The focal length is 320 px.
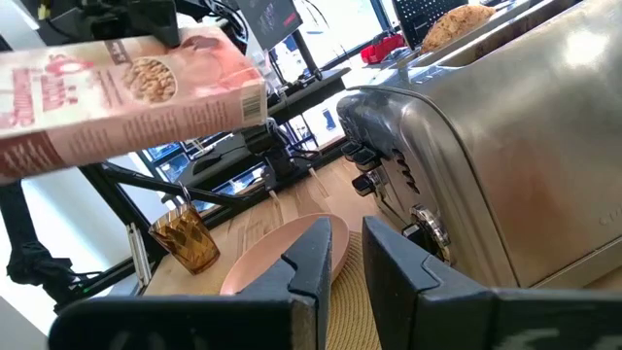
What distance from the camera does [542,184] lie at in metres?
0.205

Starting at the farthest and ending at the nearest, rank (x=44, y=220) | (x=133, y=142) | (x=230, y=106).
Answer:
(x=44, y=220) → (x=230, y=106) → (x=133, y=142)

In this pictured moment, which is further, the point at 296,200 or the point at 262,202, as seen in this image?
the point at 262,202

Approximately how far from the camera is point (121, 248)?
3.152m

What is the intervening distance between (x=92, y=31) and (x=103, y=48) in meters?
0.042

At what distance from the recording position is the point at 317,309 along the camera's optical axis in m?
0.064

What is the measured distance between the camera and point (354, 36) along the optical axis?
3716 millimetres

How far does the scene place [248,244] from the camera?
1.936ft

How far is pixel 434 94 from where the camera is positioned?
0.206 m

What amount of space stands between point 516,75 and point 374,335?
0.789 ft

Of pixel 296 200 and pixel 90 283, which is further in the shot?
pixel 90 283

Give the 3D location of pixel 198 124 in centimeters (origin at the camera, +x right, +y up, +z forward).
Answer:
(-11.9, 5.2, 31.4)

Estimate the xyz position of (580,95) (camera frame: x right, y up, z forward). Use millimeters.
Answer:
(169, 52, 199)

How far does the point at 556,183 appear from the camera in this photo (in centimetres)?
20.6

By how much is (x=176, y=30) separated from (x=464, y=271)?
426 millimetres

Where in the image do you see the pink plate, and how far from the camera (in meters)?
(262, 255), 0.472 meters

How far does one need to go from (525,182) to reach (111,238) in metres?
3.669

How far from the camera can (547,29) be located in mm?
210
